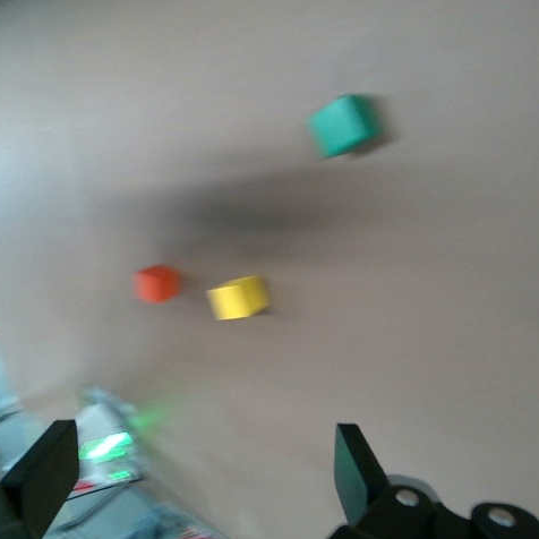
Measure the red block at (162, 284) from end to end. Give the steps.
Physical size ≈ 7.8 cm
Endpoints: (135, 284), (179, 284)
Size in pixels = 179 - 135 = 44 px
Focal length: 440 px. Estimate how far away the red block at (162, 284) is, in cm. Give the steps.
Depth = focal length · physical size / size in pixels = 440 · 7.8 / 44 = 78.0 cm
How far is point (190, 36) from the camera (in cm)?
60.8
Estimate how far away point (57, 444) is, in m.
0.13
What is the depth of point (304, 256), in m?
0.60
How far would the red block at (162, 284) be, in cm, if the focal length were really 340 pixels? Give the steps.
Depth = focal length · physical size / size in pixels = 340 · 7.8 / 44 = 60.3 cm
